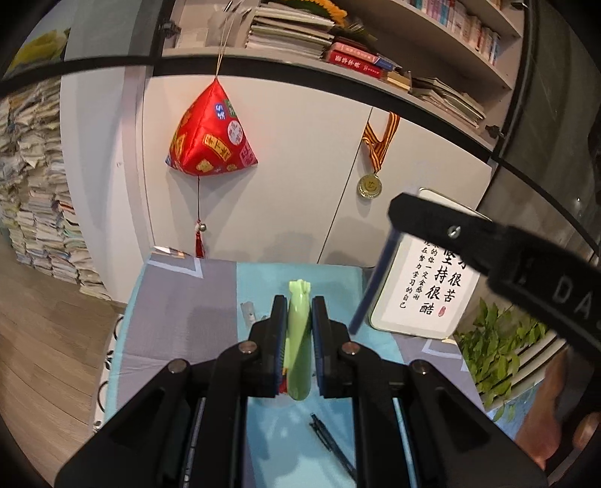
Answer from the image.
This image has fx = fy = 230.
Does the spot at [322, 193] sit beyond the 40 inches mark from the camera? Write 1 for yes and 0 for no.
0
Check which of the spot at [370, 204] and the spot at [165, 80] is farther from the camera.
spot at [370, 204]
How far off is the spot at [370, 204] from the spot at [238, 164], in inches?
14.5
